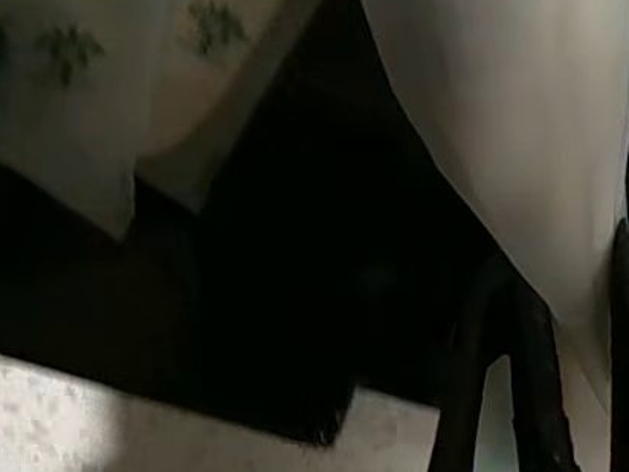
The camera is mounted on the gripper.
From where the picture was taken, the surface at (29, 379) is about 21.5 centimetres away.
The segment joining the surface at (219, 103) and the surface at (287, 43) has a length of 1.4 centimetres.
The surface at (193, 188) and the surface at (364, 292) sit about 3.1 centimetres from each other.
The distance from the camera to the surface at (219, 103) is 15.5 centimetres.
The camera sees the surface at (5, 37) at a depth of 13.8 centimetres.
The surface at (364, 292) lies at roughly 16.5 centimetres from the camera.
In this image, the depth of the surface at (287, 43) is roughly 14.9 centimetres.
